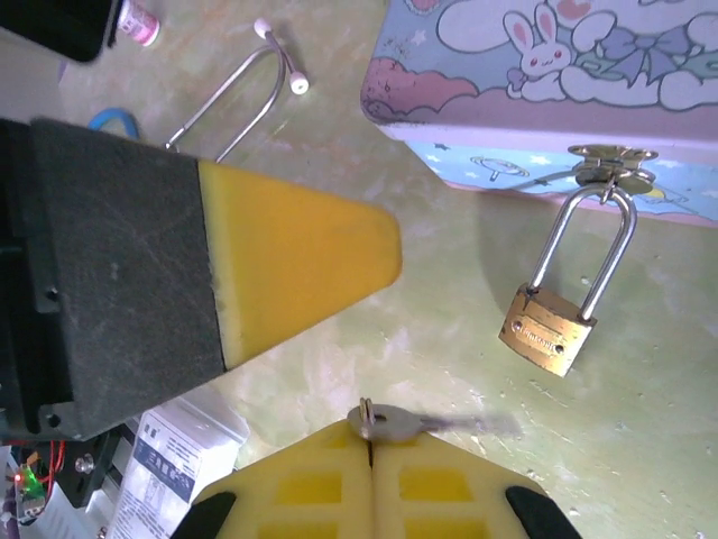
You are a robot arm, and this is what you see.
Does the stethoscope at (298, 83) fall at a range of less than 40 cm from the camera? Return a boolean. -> True
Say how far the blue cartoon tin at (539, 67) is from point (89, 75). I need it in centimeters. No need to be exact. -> Approximately 50 cm.
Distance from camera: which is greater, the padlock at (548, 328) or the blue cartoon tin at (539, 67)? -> The padlock.
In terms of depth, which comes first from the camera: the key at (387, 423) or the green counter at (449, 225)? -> The key.
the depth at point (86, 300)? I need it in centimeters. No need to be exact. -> Approximately 7 cm.
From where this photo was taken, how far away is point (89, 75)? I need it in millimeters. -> Approximately 464 mm.
